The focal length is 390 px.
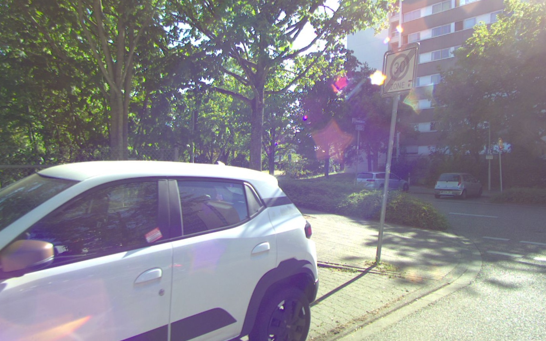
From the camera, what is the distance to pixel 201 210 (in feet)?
12.0

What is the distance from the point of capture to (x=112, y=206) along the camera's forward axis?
2729 mm

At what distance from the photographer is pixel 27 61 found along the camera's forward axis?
640 centimetres

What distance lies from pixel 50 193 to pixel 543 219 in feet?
45.1

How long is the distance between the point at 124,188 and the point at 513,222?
11925 millimetres

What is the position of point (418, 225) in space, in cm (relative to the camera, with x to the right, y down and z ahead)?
(368, 134, 1026)

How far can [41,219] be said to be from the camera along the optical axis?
2.84m

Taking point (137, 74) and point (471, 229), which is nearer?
point (137, 74)

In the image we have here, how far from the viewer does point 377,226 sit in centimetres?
947

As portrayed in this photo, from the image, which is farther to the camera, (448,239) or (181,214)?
(448,239)

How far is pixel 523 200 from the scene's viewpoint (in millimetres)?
19962

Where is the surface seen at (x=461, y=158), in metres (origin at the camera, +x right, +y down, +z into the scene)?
(14.86, -0.90, 32.27)

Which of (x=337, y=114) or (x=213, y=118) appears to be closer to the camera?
(x=337, y=114)

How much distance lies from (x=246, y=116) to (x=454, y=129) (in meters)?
17.8

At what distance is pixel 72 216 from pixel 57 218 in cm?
11

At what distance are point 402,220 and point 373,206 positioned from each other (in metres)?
0.94

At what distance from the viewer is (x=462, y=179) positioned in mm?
22561

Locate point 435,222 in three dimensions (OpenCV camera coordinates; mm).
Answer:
(4039, 1254, 10152)

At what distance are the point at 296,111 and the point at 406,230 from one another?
27244mm

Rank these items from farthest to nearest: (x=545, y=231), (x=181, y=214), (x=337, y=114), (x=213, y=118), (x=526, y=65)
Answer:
(x=213, y=118), (x=337, y=114), (x=526, y=65), (x=545, y=231), (x=181, y=214)

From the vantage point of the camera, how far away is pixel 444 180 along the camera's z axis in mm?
23096

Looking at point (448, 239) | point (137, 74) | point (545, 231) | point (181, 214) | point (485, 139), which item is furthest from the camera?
point (485, 139)

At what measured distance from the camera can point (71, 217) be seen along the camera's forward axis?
9.52 ft
